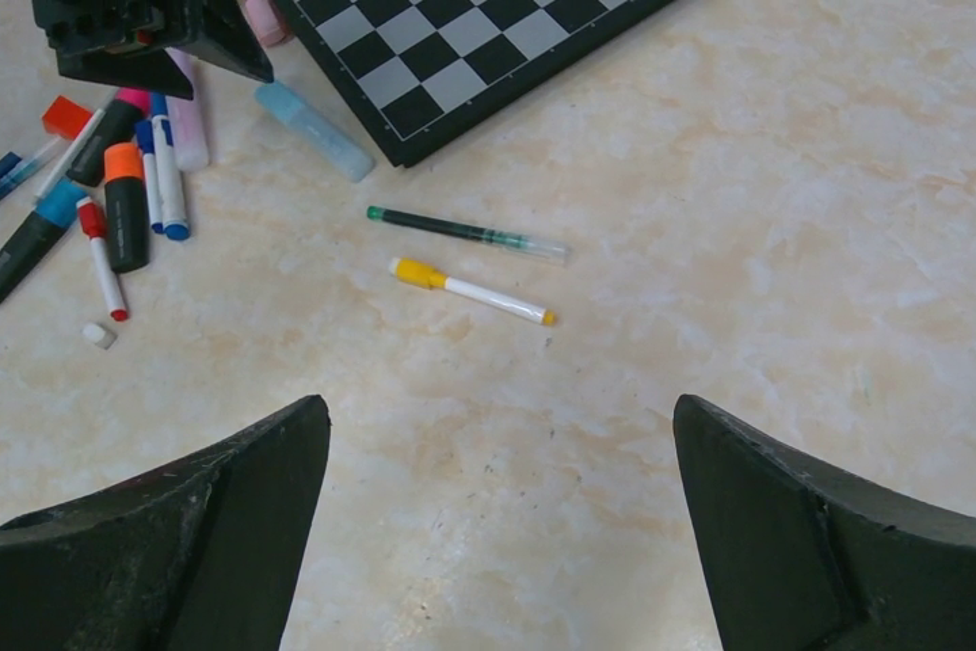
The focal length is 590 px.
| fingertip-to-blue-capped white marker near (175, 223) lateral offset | left 23.8 cm |
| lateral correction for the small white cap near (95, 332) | left |
